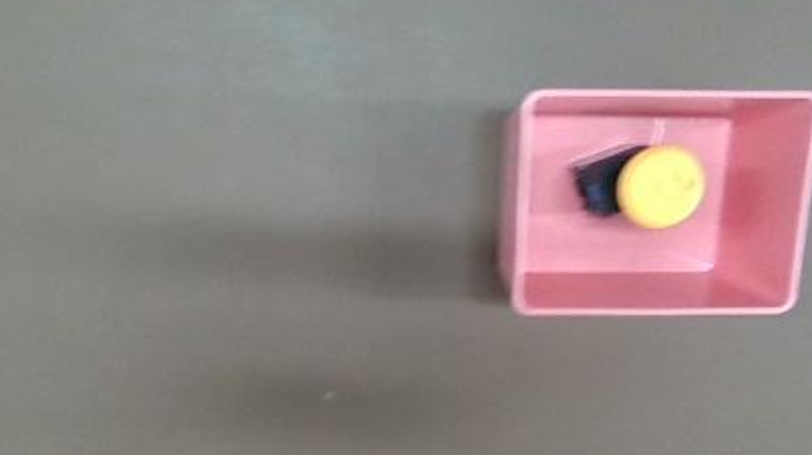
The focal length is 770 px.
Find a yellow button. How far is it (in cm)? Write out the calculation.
Location: (661, 180)
Edges: (617, 187), (702, 187)
Apparent size = 702 − 617 = 85 px
Real size ≈ 4.0 cm
Depth = focal length × real size / apparent size = 770 × 4.0 / 85 = 36.2 cm
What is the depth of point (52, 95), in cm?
42.1
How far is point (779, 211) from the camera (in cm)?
39.2
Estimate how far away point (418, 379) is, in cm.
46.6
